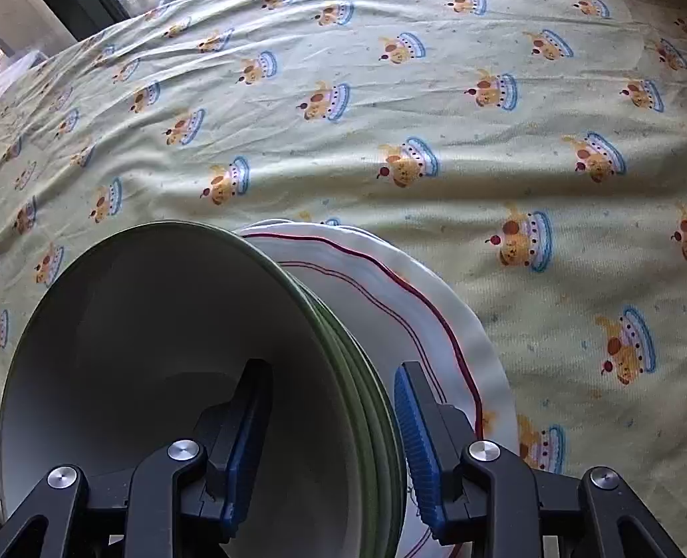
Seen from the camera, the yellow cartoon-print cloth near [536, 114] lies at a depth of 226 millimetres.
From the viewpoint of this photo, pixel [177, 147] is 285 millimetres away.
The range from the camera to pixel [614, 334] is 175 millimetres.
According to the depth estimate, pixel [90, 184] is 298 millimetres from the camera.
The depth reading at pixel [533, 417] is 172 millimetres.
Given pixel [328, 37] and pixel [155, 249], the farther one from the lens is pixel [328, 37].
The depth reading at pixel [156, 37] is 361 millimetres.
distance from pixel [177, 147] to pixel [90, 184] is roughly 93 millimetres
